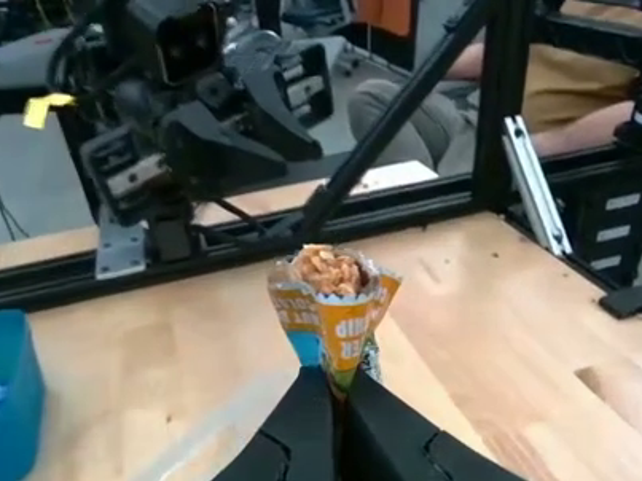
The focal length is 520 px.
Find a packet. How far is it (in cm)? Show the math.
Pixel: (332, 289)
Edge pixels: (315, 364), (341, 249)
Size in the image = sqrt((341 - 315)**2 + (364 - 249)**2) = 118 px
Physical size ~ 2.3 cm
Depth = focal length * physical size / size in the image = 520 * 2.3 / 118 = 10.1 cm
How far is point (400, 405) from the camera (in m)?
0.084
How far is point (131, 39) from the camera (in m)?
0.330
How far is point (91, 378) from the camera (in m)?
0.425
